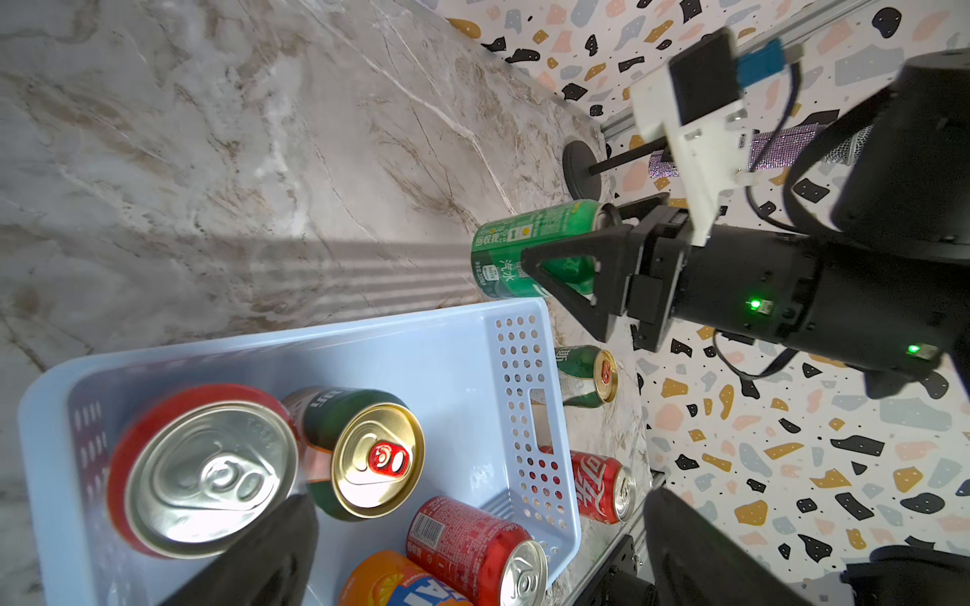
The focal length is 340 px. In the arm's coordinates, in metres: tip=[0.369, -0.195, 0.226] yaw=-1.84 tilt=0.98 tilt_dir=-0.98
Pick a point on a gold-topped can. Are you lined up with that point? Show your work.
Gold-topped can: pixel (361, 436)
Where the gripper would land if lowered vertically: (334, 460)
Error right in the picture ~ 0.013 m
Error up in the picture ~ 0.010 m
Picture right, in the arm's axes = (cos(yaw), sin(yaw)) = (cos(-1.84), sin(-1.84)) = (-0.266, -0.964)
Picture up, in the arm's axes = (-sin(yaw), cos(yaw)) = (0.964, -0.266)
Move = error right * picture right + error up * picture up = 0.013 * (-0.266, -0.964) + 0.010 * (0.964, -0.266) = (0.006, -0.015) m
Target = tip + move = (0.369, -0.195) + (0.006, -0.015) = (0.375, -0.210) m
Distance to move = sqrt(0.006**2 + (-0.015)**2) = 0.016 m
Lined up (within 0.02 m)? 0.016 < 0.02, so yes
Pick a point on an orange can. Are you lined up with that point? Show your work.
Orange can: pixel (389, 582)
Where the gripper would land if lowered vertically: (334, 460)
Error right in the picture ~ 0.073 m
Error up in the picture ~ -0.093 m
Picture right, in the arm's axes = (cos(yaw), sin(yaw)) = (cos(-1.84), sin(-1.84)) = (-0.266, -0.964)
Picture up, in the arm's axes = (-sin(yaw), cos(yaw)) = (0.964, -0.266)
Move = error right * picture right + error up * picture up = 0.073 * (-0.266, -0.964) + (-0.093) * (0.964, -0.266) = (-0.109, -0.046) m
Target = tip + move = (0.369, -0.195) + (-0.109, -0.046) = (0.260, -0.241) m
Distance to move = sqrt((-0.109)**2 + (-0.046)**2) = 0.118 m
Lined up (within 0.02 m)? 0.118 >= 0.02, so no
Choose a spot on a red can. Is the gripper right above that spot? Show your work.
Red can: pixel (476, 550)
Where the gripper would land if lowered vertically: (334, 460)
Error right in the picture ~ 0.120 m
Error up in the picture ~ -0.075 m
Picture right, in the arm's axes = (cos(yaw), sin(yaw)) = (cos(-1.84), sin(-1.84)) = (-0.266, -0.964)
Picture up, in the arm's axes = (-sin(yaw), cos(yaw)) = (0.964, -0.266)
Move = error right * picture right + error up * picture up = 0.120 * (-0.266, -0.964) + (-0.075) * (0.964, -0.266) = (-0.104, -0.096) m
Target = tip + move = (0.369, -0.195) + (-0.104, -0.096) = (0.265, -0.291) m
Distance to move = sqrt((-0.104)**2 + (-0.096)**2) = 0.142 m
Lined up (within 0.02 m)? 0.142 >= 0.02, so no
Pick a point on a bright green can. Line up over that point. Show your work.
Bright green can: pixel (571, 219)
Where the gripper would land if lowered vertically: (334, 460)
Error right in the picture ~ 0.109 m
Error up in the picture ~ 0.131 m
Picture right, in the arm's axes = (cos(yaw), sin(yaw)) = (cos(-1.84), sin(-1.84)) = (-0.266, -0.964)
Picture up, in the arm's axes = (-sin(yaw), cos(yaw)) = (0.964, -0.266)
Move = error right * picture right + error up * picture up = 0.109 * (-0.266, -0.964) + 0.131 * (0.964, -0.266) = (0.097, -0.140) m
Target = tip + move = (0.369, -0.195) + (0.097, -0.140) = (0.466, -0.335) m
Distance to move = sqrt(0.097**2 + (-0.140)**2) = 0.170 m
Lined up already (within 0.02 m)? 0.170 >= 0.02, so no
